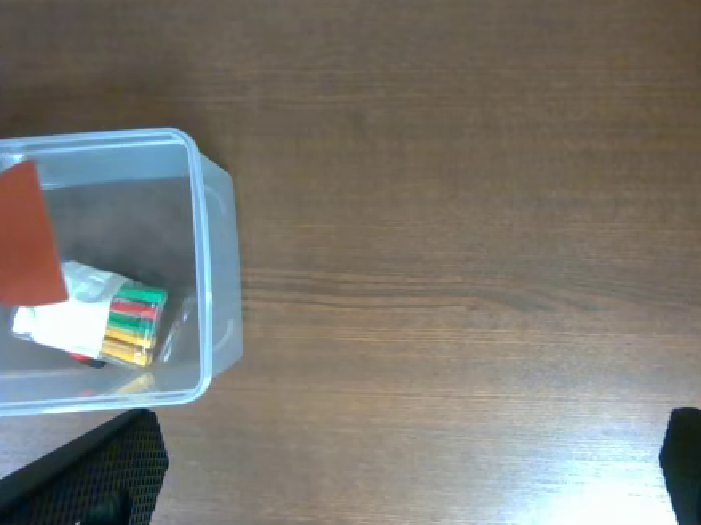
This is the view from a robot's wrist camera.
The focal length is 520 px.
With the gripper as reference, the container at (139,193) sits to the left.
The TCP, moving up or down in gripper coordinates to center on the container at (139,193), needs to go 2.9 inches down.
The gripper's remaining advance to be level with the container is 14.0 inches.
